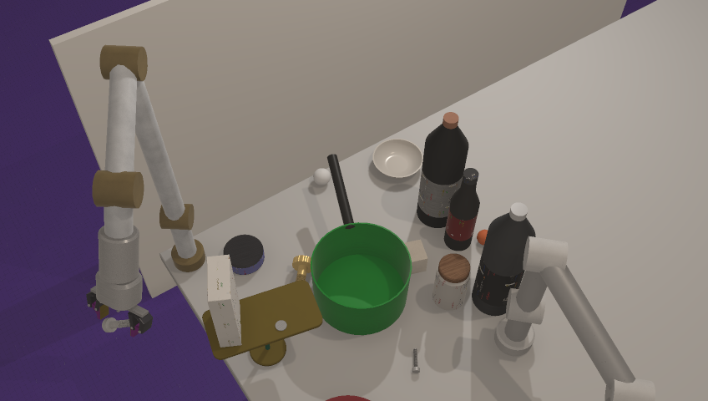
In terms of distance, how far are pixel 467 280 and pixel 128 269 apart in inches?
26.76

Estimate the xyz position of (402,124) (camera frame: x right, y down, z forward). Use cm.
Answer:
(15.0, -23.7, 246.2)

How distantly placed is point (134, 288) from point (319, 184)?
27.21 inches

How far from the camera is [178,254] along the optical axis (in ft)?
5.421

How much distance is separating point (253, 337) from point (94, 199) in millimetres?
461

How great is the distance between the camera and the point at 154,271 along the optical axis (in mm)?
2241

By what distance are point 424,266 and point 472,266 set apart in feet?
0.349

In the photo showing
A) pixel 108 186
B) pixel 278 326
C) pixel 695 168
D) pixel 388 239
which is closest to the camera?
pixel 108 186

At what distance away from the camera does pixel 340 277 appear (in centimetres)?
165.8

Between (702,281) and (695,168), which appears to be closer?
(702,281)

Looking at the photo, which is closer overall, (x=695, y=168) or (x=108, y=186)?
(x=108, y=186)

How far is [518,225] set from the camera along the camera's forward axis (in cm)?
139.9

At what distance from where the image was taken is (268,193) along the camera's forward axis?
2301 mm

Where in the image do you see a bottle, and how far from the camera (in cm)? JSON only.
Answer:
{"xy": [462, 213], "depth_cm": 159.5}

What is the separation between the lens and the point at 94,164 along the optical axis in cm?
263.4

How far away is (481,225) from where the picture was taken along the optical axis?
5.731 feet

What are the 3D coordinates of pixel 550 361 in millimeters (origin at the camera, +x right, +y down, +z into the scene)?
(388, 317, 1552)

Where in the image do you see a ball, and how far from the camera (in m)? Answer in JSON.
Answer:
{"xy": [321, 176], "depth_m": 1.779}

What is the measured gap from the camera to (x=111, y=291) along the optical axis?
1.159 meters
